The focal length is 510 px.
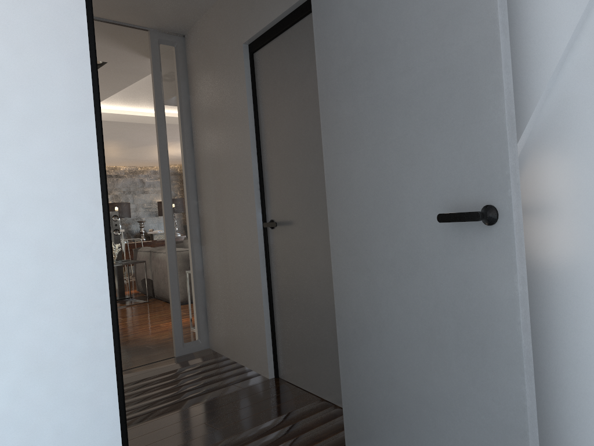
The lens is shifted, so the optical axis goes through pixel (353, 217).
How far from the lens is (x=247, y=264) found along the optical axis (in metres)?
3.34

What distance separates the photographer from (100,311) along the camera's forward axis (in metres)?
1.45

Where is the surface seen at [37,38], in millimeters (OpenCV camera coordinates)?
(-848, -483, 1371)

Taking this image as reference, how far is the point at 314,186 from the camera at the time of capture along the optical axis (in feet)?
8.84

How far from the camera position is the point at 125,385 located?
129 inches

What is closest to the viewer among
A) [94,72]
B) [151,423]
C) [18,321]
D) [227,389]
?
[18,321]

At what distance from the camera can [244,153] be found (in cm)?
326

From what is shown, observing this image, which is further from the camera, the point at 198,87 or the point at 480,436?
the point at 198,87

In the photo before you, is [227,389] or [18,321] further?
[227,389]

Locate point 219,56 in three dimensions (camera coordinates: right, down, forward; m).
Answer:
(-0.91, -1.11, 3.49)

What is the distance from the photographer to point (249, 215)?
327cm

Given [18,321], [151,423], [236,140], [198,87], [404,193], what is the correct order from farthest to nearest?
[198,87]
[236,140]
[151,423]
[404,193]
[18,321]

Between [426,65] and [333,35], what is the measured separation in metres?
0.57

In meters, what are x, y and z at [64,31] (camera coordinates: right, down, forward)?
(-0.80, -0.52, 1.42)

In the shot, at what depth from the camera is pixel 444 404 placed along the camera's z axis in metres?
1.67

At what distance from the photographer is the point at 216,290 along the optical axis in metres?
3.87

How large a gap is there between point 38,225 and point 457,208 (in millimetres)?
1175

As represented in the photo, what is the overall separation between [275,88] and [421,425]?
6.64 feet

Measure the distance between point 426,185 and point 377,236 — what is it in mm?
324

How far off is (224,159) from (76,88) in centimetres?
212

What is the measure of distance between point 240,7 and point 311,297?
183 cm

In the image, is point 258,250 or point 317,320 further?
point 258,250

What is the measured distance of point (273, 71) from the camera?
298cm
